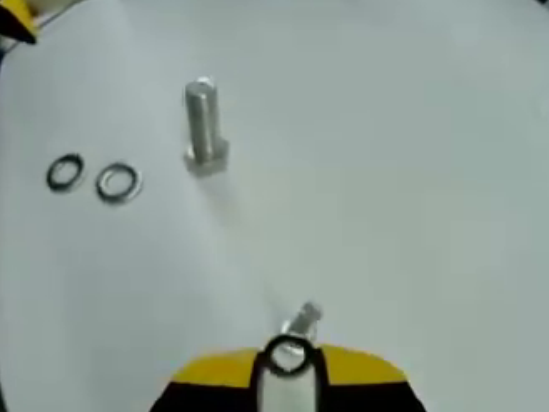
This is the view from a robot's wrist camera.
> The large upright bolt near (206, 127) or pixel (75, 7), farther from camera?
pixel (75, 7)
